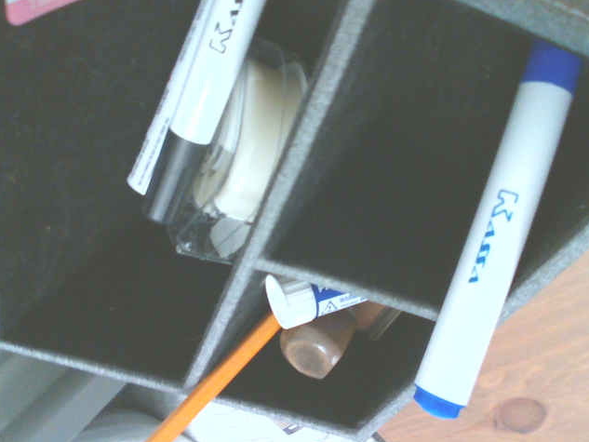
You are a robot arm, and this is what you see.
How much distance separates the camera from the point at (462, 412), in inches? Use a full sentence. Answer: Measured from the camera, the point at (462, 412) is 11.4 in away.
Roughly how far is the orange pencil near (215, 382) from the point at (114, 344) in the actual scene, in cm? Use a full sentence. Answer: The Euclidean distance from the orange pencil near (215, 382) to the point at (114, 344) measures 4.6 cm.
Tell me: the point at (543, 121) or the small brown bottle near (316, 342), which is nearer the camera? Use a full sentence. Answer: Of the point at (543, 121) and the small brown bottle near (316, 342), nearest the camera position is the point at (543, 121).
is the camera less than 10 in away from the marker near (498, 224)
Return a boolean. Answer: True
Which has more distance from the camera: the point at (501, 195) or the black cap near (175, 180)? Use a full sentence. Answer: Between the black cap near (175, 180) and the point at (501, 195), the object deeper in the scene is the black cap near (175, 180).
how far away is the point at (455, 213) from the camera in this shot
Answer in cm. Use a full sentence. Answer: Measured from the camera, the point at (455, 213) is 19.3 cm away.
